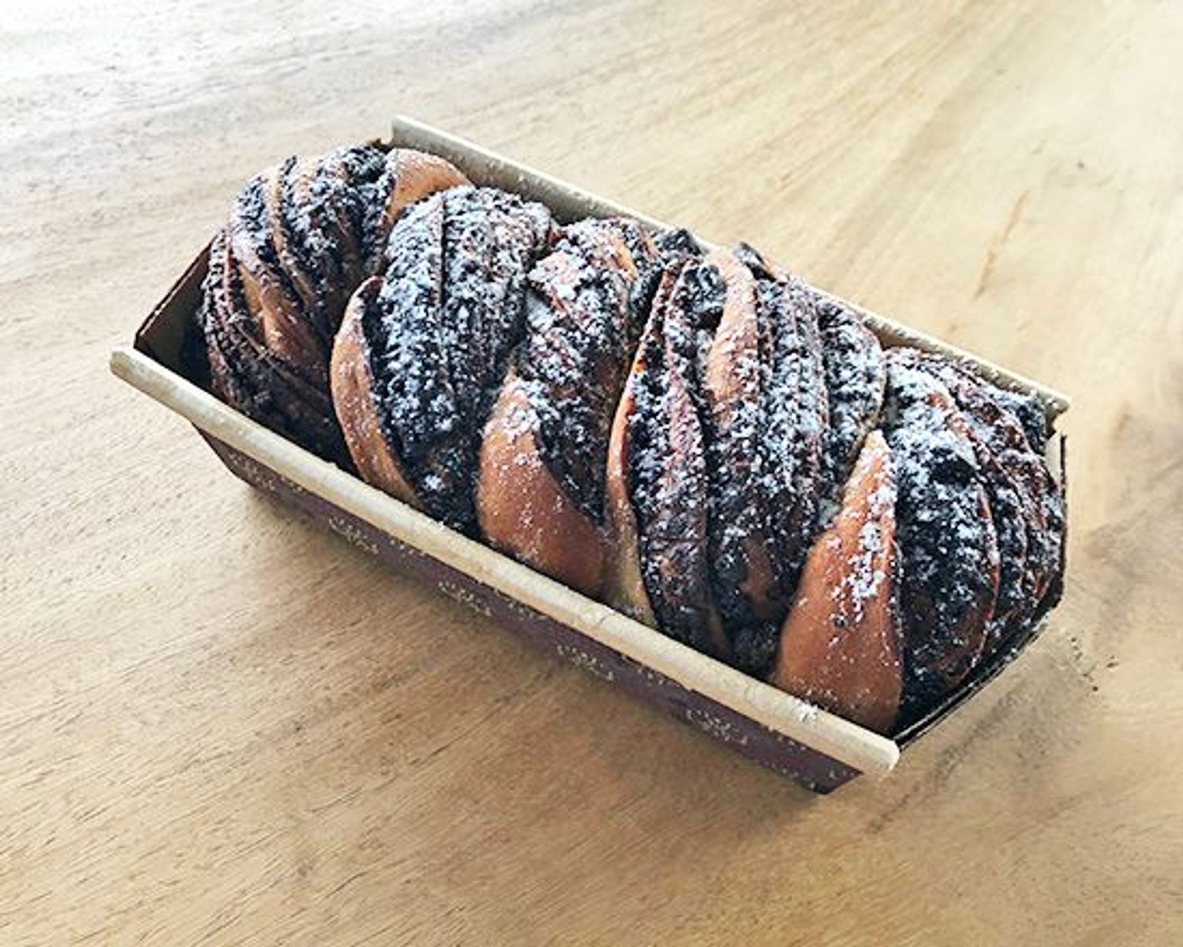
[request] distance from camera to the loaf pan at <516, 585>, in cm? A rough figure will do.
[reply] 47 centimetres.
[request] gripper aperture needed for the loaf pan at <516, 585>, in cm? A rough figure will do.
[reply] 10 centimetres.
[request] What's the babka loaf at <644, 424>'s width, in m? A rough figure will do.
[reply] 0.08 metres.
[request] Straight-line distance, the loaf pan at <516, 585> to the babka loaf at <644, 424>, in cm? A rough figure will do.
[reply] 5 centimetres.
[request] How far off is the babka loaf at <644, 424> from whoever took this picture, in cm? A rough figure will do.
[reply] 48 centimetres.
